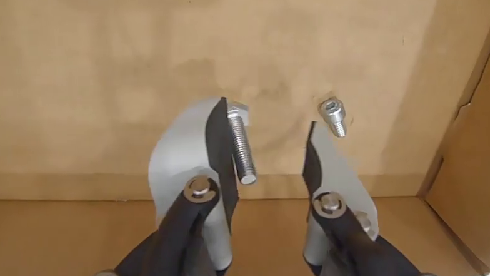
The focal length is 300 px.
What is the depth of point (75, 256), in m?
0.142
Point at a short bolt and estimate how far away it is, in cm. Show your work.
Location: (334, 117)
Opposite edges: (326, 99), (345, 136)
Apparent size = sqrt((345 - 326)**2 + (136 - 99)**2) = 42 px
Actual size ~ 2.4 cm
Depth = focal length * actual size / apparent size = 300 * 2.4 / 42 = 17.1 cm
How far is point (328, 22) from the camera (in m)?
0.146
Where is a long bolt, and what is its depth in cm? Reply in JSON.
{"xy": [241, 146], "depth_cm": 12.7}
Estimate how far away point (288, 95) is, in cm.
16.1
